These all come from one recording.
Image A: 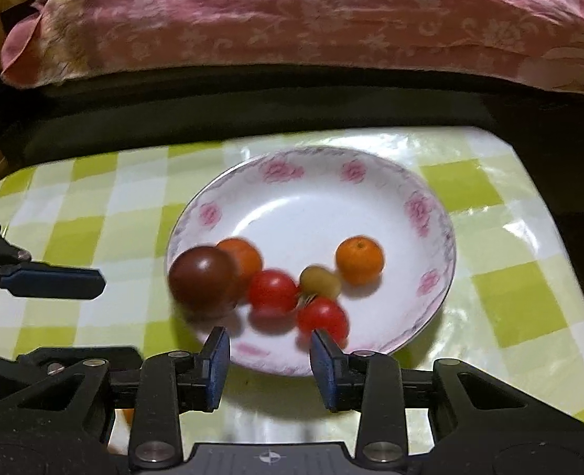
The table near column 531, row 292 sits 22.2 cm from the camera.
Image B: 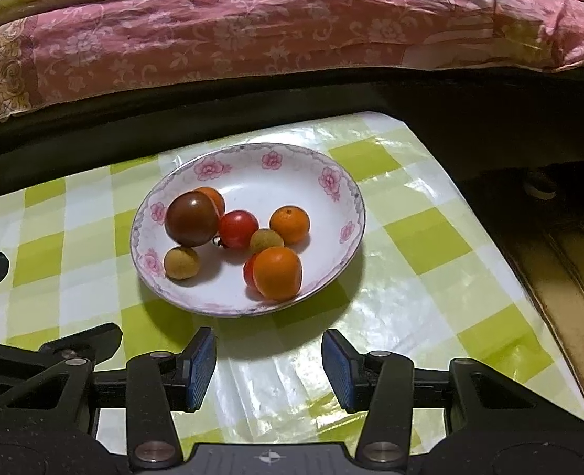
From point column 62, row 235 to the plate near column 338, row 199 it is 26.1 cm.
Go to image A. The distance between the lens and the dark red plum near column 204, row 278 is 19.3 cm.
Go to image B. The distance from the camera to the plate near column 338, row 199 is 31.0 cm.
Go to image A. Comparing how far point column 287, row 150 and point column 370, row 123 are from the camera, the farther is point column 370, row 123.
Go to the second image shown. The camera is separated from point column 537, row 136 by 48.5 cm.
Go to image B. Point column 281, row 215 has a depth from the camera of 29.0 cm.
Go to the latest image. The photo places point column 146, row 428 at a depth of 5.9 cm.
